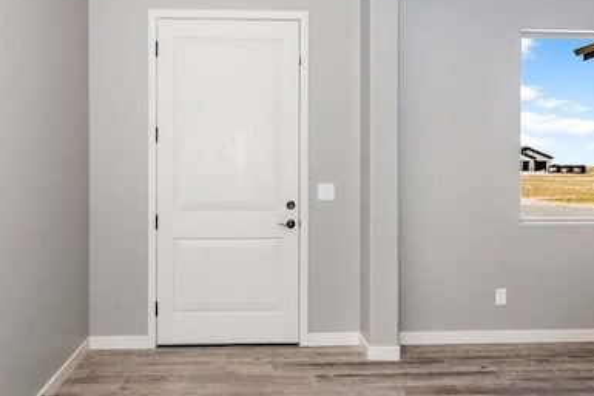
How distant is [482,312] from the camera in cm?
385

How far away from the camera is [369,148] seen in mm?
3417

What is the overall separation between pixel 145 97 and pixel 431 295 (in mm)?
2441

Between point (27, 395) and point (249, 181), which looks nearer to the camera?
point (27, 395)

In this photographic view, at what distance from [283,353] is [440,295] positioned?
1201mm

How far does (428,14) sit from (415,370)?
2.41 m

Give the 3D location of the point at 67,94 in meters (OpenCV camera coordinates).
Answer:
(-1.38, -0.62, 2.99)

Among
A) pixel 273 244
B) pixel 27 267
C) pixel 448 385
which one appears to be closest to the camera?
pixel 27 267

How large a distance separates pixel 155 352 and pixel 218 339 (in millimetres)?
436

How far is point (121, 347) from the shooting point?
3.53m

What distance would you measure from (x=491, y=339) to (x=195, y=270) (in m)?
2.17

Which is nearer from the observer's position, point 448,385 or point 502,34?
point 448,385

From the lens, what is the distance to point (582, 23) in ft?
12.7

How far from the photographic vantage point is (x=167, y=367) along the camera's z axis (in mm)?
3229

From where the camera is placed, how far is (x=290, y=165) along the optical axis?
142 inches

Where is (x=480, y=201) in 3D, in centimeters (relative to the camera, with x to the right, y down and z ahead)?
(130, 2, 382)

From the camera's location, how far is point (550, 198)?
13.1 feet

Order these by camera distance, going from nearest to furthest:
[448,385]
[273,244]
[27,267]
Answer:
[27,267], [448,385], [273,244]

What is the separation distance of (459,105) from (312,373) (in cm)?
210

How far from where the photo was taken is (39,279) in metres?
2.59

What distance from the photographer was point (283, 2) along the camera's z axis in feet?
11.7

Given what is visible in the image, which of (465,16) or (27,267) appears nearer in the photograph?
(27,267)

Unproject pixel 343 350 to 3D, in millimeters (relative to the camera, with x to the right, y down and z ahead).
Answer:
(307, 1042, 3613)
